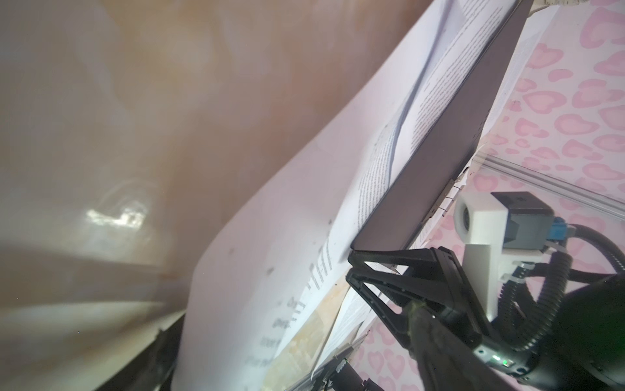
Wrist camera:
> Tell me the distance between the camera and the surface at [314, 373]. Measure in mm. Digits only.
411
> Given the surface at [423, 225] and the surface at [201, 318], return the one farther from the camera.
surface at [423, 225]
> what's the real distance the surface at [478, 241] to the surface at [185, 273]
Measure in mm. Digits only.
184
